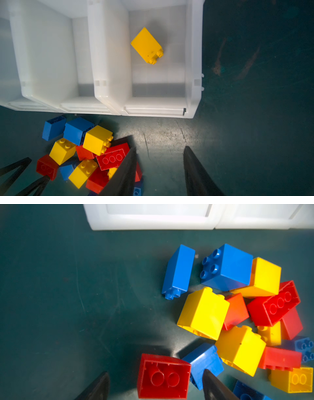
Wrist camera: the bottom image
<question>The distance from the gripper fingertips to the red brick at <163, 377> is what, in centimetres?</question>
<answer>About 1.2 cm.</answer>
